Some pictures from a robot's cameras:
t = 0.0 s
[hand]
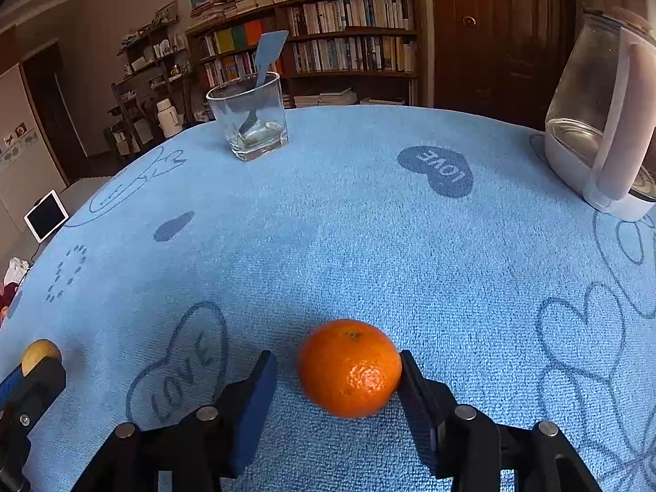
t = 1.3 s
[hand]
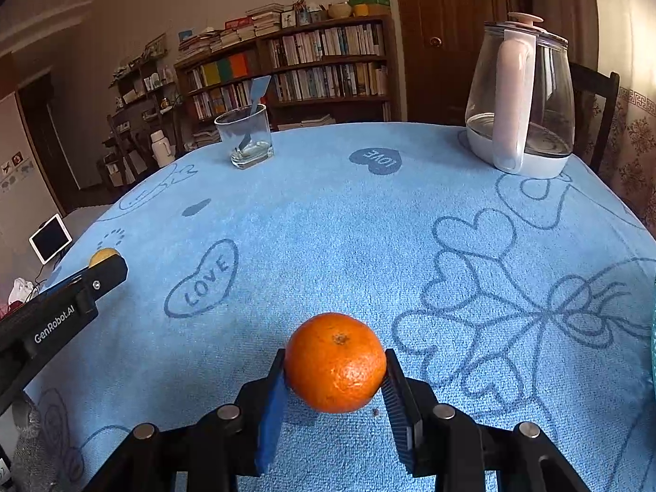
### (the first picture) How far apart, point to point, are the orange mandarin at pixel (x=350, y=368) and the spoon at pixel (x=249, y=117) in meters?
0.244m

